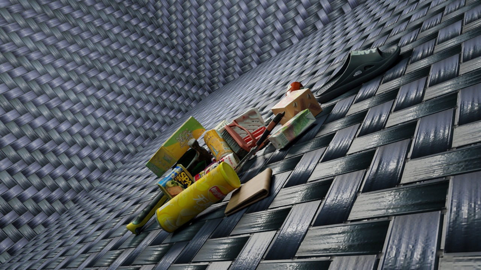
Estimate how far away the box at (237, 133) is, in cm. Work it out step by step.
Opposite edges: (227, 144), (261, 115)
Real size ≈ 14.2 cm
Size in the image = √((261 - 227)² + (144 - 115)²) = 45 px
Focal length ≈ 340 px
Depth = focal length × real size / size in the image = 340 × 14.2 / 45 = 107.3 cm
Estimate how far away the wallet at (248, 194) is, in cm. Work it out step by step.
Opposite edges: (224, 210), (271, 179)
Real size ≈ 12.3 cm
Size in the image = √((271 - 224)² + (210 - 179)²) = 56 px
Depth = focal length × real size / size in the image = 340 × 12.3 / 56 = 74.7 cm
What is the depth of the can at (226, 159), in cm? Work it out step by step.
Opposite edges: (194, 176), (239, 161)
Real size ≈ 13.3 cm
Size in the image = √((239 - 194)² + (176 - 161)²) = 47 px
Depth = focal length × real size / size in the image = 340 × 13.3 / 47 = 96.2 cm
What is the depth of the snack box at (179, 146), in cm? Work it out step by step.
Opposite edges: (199, 122), (152, 171)
Real size ≈ 22.9 cm
Size in the image = √((199 - 152)² + (171 - 122)²) = 68 px
Depth = focal length × real size / size in the image = 340 × 22.9 / 68 = 114.5 cm
